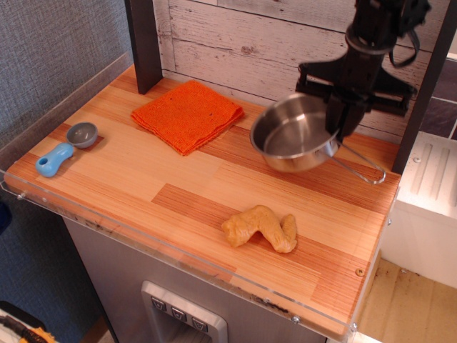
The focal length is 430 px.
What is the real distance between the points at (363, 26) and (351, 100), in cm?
8.1
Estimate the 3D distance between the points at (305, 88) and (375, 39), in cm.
8.9
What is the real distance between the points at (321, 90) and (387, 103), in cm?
5.9
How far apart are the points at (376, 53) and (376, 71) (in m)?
0.026
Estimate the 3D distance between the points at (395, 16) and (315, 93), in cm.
10.7
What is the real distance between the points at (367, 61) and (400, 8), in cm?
5.7
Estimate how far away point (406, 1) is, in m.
0.294
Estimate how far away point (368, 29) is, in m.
0.330
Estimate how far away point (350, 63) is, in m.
0.359
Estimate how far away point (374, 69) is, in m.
0.357
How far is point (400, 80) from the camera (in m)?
0.381
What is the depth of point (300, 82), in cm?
40.4
